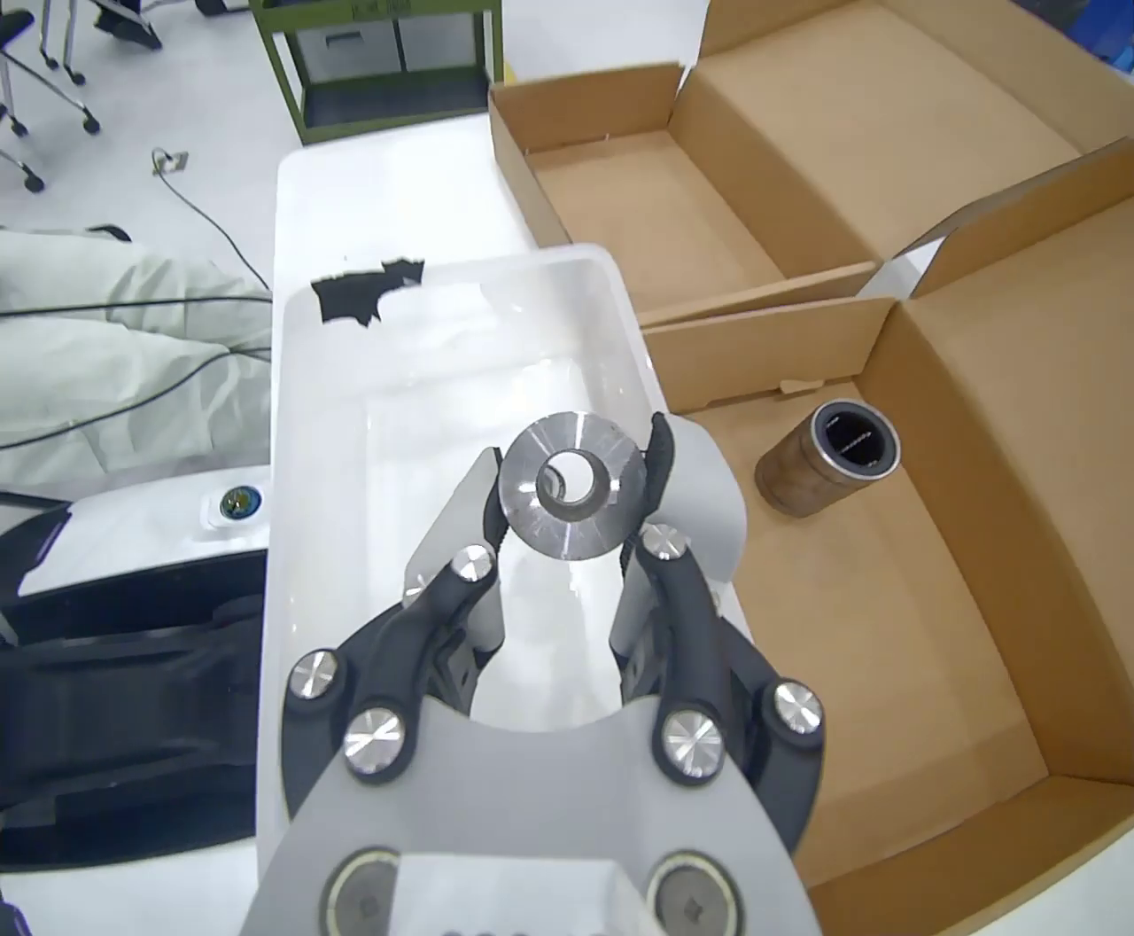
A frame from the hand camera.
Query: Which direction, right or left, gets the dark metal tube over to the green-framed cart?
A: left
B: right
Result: A: left
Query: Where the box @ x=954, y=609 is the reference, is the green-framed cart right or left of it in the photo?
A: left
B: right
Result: A: left
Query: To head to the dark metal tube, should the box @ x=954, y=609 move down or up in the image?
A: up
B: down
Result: A: up
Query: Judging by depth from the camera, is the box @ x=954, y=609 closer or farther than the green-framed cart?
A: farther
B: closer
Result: B: closer
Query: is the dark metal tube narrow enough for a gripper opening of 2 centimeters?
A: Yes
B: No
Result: B: No
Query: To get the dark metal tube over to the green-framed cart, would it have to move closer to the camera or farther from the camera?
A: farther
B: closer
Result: A: farther
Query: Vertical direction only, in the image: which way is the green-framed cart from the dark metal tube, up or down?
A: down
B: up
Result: B: up
